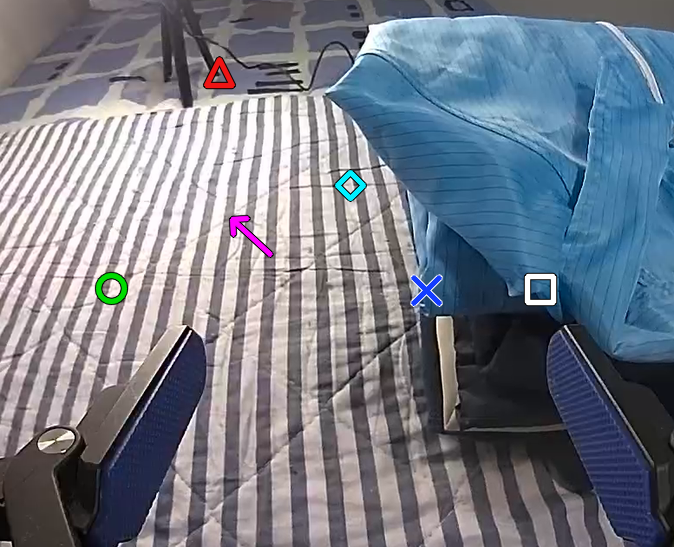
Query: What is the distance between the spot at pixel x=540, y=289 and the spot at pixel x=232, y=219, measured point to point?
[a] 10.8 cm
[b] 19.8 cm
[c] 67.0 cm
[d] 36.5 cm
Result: d
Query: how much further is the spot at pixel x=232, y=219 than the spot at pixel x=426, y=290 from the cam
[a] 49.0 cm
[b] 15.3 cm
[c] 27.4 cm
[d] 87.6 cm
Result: c
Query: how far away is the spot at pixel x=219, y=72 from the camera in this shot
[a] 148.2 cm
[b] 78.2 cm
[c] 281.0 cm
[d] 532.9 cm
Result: b
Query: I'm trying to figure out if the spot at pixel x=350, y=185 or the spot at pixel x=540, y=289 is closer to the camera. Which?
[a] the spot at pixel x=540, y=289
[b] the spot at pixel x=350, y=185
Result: a
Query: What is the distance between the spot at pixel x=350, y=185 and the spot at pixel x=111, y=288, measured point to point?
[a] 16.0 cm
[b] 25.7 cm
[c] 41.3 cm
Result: b
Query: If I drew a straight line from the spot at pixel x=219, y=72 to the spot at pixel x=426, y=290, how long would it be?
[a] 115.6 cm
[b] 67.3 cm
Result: b
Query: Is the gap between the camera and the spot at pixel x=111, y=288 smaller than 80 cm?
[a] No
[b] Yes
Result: b
